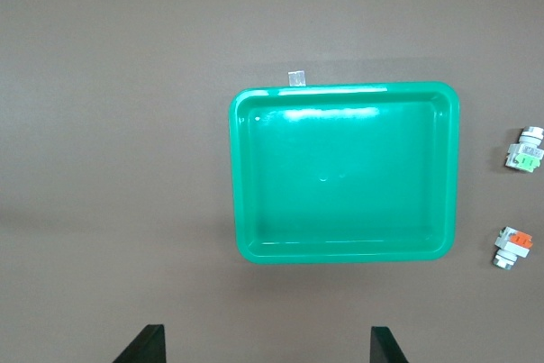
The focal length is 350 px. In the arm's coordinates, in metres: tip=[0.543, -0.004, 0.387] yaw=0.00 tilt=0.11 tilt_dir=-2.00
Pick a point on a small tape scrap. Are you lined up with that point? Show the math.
Small tape scrap: pixel (297, 77)
Spot straight below the gripper: (295, 194)
Gap right in the image ~ 0.005 m
Gap up in the image ~ 0.177 m
Image right, in the arm's axes = (cos(yaw), sin(yaw)) = (cos(0.00), sin(0.00)) = (1.000, 0.000)
Image up, in the arm's axes = (-sin(yaw), cos(yaw)) = (0.000, 1.000)
Move = gap right * image right + gap up * image up = 0.005 * (1.000, 0.000) + 0.177 * (0.000, 1.000) = (0.005, 0.177) m
New position = tip + move = (0.543, -0.004) + (0.005, 0.177) = (0.548, 0.173) m
Length of the move = sqrt(0.005**2 + 0.177**2) = 0.177 m
Lined up (within 0.02 m)? 0.177 >= 0.02, so no
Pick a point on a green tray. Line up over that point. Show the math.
Green tray: pixel (342, 251)
Spot straight below the gripper: (295, 194)
Gap right in the image ~ 0.073 m
Gap up in the image ~ -0.088 m
Image right, in the arm's axes = (cos(yaw), sin(yaw)) = (cos(0.00), sin(0.00)) = (1.000, 0.000)
Image up, in the arm's axes = (-sin(yaw), cos(yaw)) = (0.000, 1.000)
Move = gap right * image right + gap up * image up = 0.073 * (1.000, 0.000) + (-0.088) * (0.000, 1.000) = (0.073, -0.088) m
New position = tip + move = (0.543, -0.004) + (0.073, -0.088) = (0.616, -0.092) m
Length of the move = sqrt(0.073**2 + (-0.088)**2) = 0.114 m
Lined up already (within 0.02 m)? 0.114 >= 0.02, so no
